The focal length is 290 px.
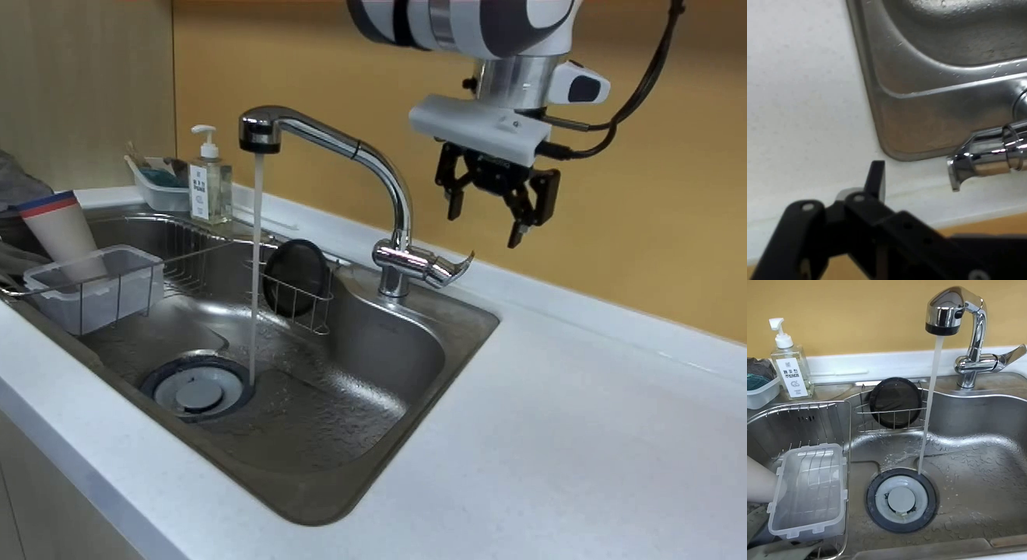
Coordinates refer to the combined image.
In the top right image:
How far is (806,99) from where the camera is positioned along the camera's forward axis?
0.932ft

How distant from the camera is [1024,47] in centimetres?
29.6

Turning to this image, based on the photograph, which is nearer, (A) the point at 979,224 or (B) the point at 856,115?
(B) the point at 856,115

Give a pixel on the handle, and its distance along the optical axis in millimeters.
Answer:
(958,172), 276 millimeters

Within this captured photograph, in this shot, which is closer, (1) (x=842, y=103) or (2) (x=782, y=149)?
(1) (x=842, y=103)

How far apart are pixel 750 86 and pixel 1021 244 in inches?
10.31

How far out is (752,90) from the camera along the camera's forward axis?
275 millimetres

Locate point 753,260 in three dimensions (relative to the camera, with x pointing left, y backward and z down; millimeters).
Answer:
(157, -349, 141)

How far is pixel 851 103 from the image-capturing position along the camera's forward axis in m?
0.29

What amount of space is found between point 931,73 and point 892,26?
0.211ft

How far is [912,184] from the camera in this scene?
1.200 ft

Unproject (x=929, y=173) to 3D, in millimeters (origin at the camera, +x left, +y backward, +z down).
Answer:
(-55, -360, 43)

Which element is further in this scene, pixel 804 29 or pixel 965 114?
pixel 965 114

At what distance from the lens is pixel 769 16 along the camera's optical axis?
23.9 centimetres

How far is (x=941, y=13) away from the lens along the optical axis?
0.889 ft

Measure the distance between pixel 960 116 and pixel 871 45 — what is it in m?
0.13

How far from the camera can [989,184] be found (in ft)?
1.17

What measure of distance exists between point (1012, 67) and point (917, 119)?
4.62 inches
